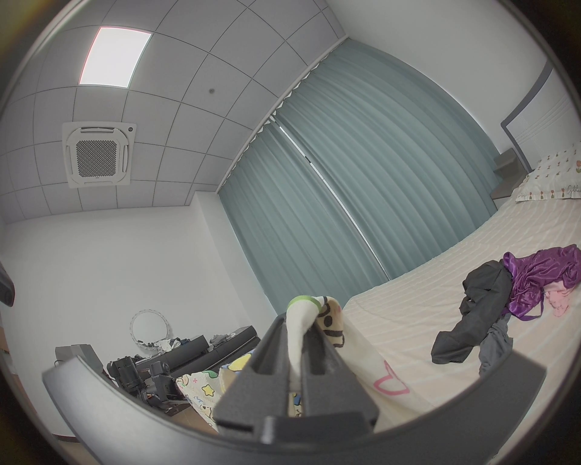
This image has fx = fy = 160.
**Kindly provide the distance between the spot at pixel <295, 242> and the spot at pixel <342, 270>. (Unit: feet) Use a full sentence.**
The estimated distance from the spot at pixel <342, 270> to the spot at pixel <295, 242> is 2.1 ft.

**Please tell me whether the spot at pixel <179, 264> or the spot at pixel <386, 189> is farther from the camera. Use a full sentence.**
Of the spot at pixel <179, 264> and the spot at pixel <386, 189>, the one sitting further away is the spot at pixel <179, 264>.

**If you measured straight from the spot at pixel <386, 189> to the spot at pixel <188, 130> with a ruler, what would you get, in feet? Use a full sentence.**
The Euclidean distance from the spot at pixel <386, 189> to the spot at pixel <188, 130> measures 7.7 ft.

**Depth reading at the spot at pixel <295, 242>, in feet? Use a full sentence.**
The range from the camera to the spot at pixel <295, 242> is 6.4 ft.

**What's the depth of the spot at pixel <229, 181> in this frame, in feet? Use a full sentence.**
The z-distance from the camera to the spot at pixel <229, 181> is 8.6 ft.

